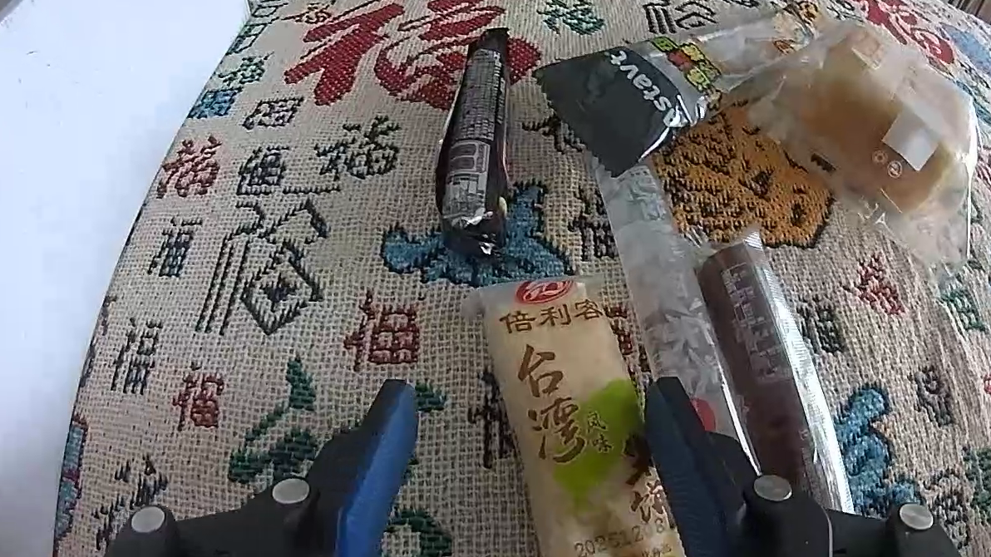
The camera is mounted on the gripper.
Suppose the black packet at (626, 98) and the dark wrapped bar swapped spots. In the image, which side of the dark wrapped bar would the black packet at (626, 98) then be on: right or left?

left

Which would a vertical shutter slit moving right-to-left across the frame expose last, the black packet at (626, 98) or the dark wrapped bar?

the dark wrapped bar

